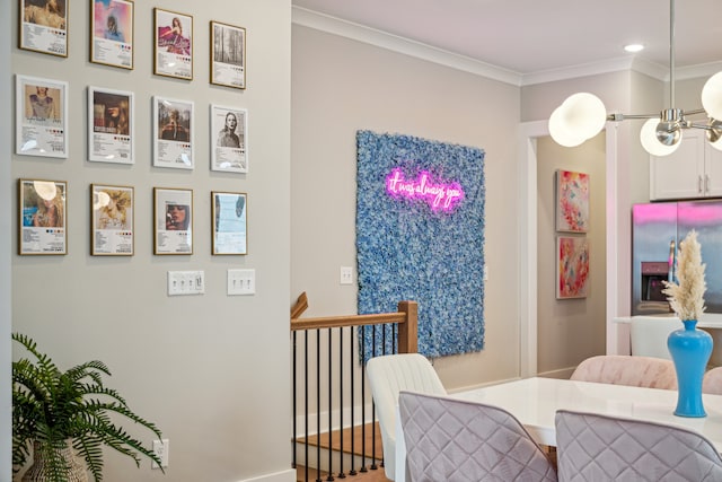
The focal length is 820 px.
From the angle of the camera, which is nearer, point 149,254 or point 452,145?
point 149,254

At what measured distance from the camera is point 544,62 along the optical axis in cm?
629

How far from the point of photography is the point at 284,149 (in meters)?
4.02

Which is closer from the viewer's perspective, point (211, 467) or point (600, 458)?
point (600, 458)

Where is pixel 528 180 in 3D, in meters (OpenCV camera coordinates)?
(1.38, -0.50, 6.71)

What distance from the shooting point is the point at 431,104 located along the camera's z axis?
19.6 feet

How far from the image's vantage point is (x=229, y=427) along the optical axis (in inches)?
149

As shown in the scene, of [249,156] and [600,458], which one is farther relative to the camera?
[249,156]

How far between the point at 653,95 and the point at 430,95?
1881 millimetres

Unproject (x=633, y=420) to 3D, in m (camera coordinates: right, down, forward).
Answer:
(0.69, 0.45, 2.06)

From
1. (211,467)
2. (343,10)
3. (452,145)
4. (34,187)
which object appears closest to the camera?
(34,187)

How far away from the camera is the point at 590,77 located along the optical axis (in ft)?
20.8

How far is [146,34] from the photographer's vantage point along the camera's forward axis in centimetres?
350

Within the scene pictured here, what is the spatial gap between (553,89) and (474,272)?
1645mm

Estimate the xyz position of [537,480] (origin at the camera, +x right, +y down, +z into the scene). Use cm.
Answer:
(51, 69, 236)

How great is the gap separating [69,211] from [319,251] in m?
2.11

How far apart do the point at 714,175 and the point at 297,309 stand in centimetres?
335

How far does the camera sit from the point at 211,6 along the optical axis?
3725 mm

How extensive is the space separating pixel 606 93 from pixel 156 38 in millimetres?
3894

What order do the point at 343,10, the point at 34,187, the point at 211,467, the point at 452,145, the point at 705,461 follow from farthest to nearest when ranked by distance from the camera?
1. the point at 452,145
2. the point at 343,10
3. the point at 211,467
4. the point at 34,187
5. the point at 705,461

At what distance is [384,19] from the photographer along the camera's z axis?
519 centimetres

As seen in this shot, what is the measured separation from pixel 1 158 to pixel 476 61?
4.63 m

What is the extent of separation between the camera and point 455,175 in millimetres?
6090
